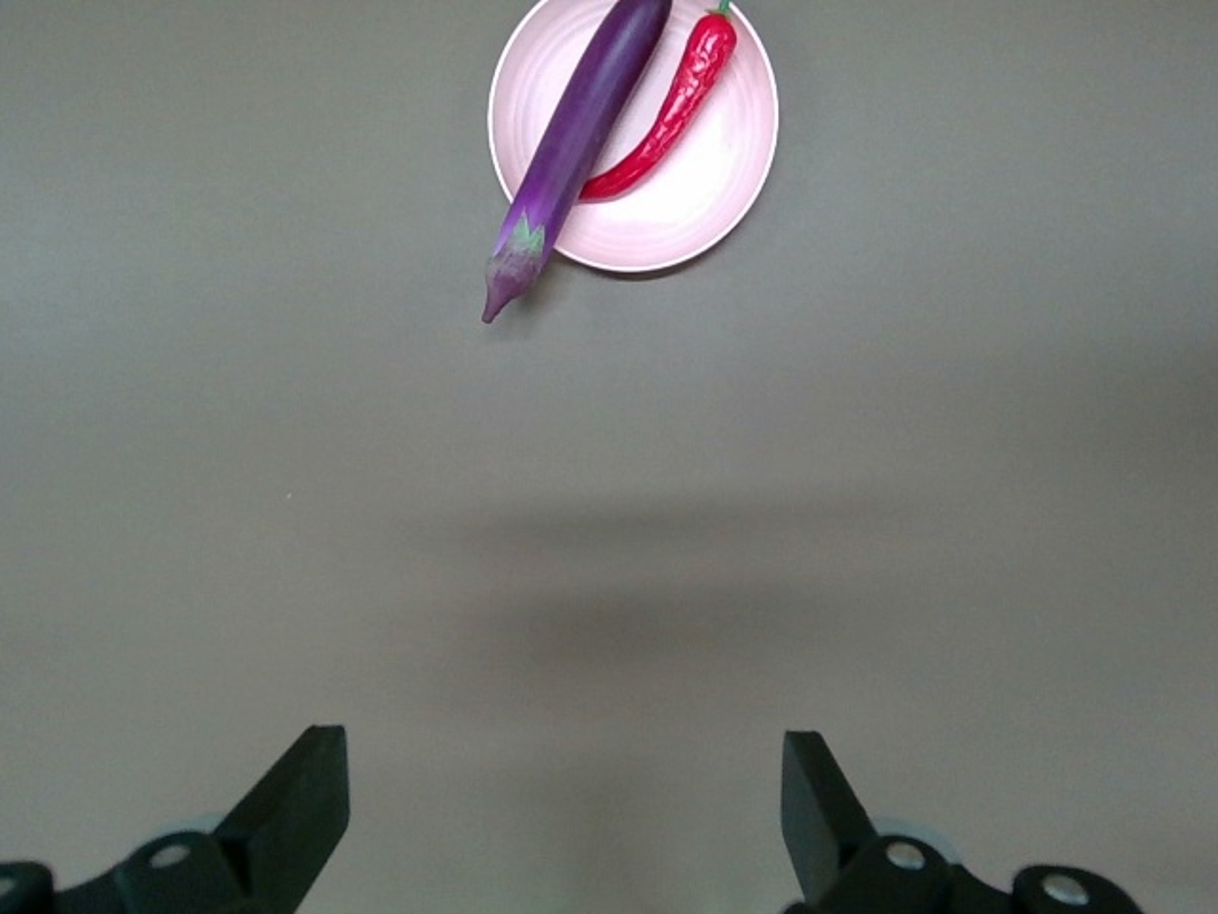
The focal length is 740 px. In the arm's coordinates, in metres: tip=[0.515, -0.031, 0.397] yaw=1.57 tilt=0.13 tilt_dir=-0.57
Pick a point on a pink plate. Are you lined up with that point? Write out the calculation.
Pink plate: pixel (695, 198)
Going straight down, the gripper lands at: (638, 442)
Error right in the picture ≈ 0.043 m
Error up in the picture ≈ 0.174 m
Picture right, in the arm's axes = (cos(yaw), sin(yaw)) = (cos(1.57), sin(1.57)) = (0.001, 1.000)
Picture up, in the arm's axes = (-sin(yaw), cos(yaw)) = (-1.000, 0.001)
Move = error right × picture right + error up × picture up = 0.043 × (0.001, 1.000) + 0.174 × (-1.000, 0.001) = (-0.174, 0.043) m
Goal = tip + move = (0.515, -0.031) + (-0.174, 0.043) = (0.341, 0.012) m
Distance to move = √((-0.174)² + 0.043²) = 0.179 m
Lined up (within 0.02 m)? 0.179 ≥ 0.02, so no
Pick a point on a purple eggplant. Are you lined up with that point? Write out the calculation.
Purple eggplant: pixel (623, 42)
Going straight down, the gripper lands at: (638, 442)
Error right in the picture ≈ -0.004 m
Error up in the picture ≈ 0.265 m
Picture right, in the arm's axes = (cos(yaw), sin(yaw)) = (cos(1.57), sin(1.57)) = (0.001, 1.000)
Picture up, in the arm's axes = (-sin(yaw), cos(yaw)) = (-1.000, 0.001)
Move = error right × picture right + error up × picture up = -0.004 × (0.001, 1.000) + 0.265 × (-1.000, 0.001) = (-0.265, -0.004) m
Goal = tip + move = (0.515, -0.031) + (-0.265, -0.004) = (0.250, -0.035) m
Distance to move = √((-0.265)² + (-0.004)²) = 0.265 m
Lined up (within 0.02 m)? 0.265 ≥ 0.02, so no
